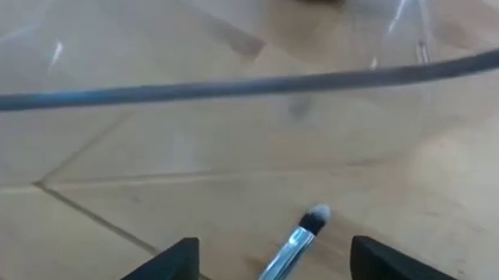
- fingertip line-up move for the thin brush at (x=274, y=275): left by 0.1 centimeters and down by 1.8 centimeters
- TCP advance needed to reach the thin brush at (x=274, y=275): 1.8 centimeters
